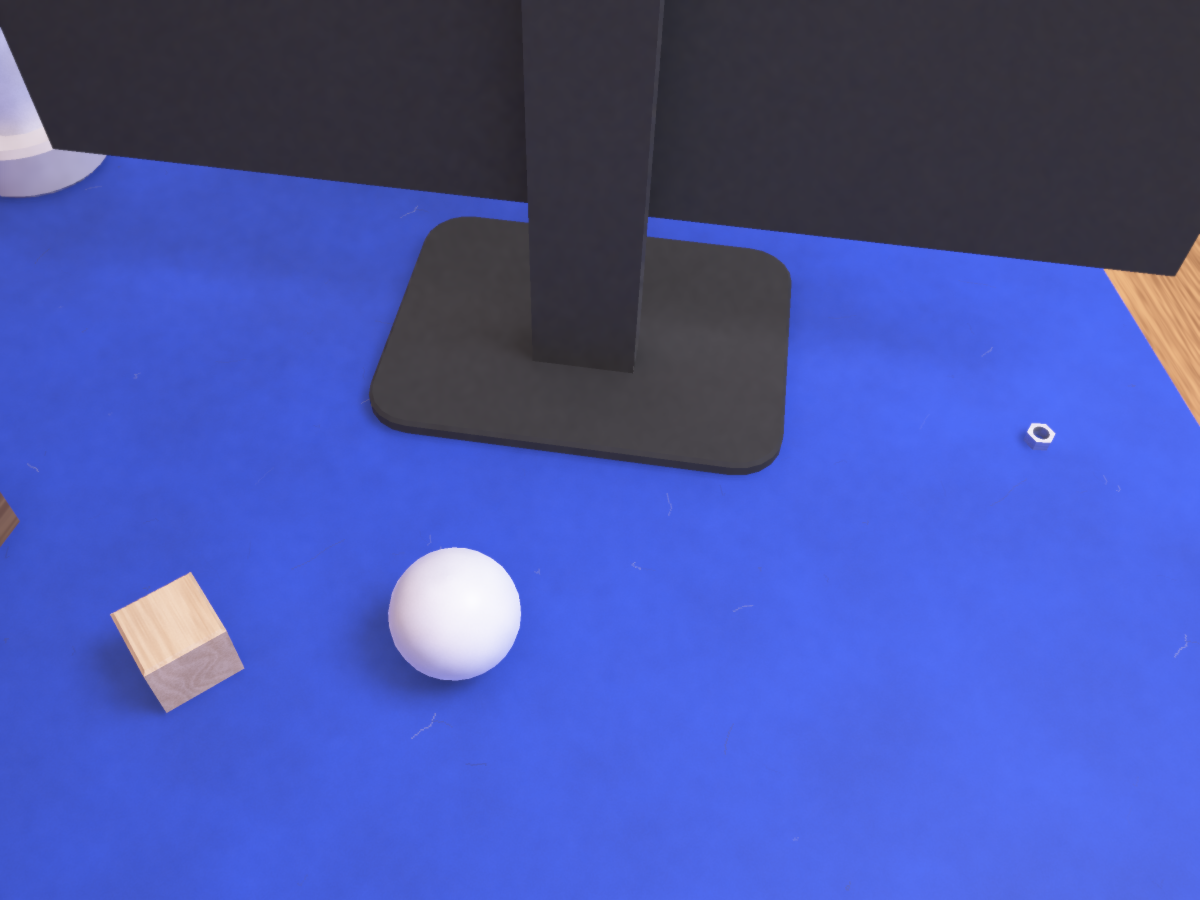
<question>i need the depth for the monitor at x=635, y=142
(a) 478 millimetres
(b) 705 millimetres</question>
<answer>a</answer>
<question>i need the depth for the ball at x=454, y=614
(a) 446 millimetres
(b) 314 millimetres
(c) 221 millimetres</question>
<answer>a</answer>
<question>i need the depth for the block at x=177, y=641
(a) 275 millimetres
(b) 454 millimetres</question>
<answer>b</answer>
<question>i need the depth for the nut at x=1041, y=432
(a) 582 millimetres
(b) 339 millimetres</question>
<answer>a</answer>
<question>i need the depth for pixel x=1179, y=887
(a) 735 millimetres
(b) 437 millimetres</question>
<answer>b</answer>
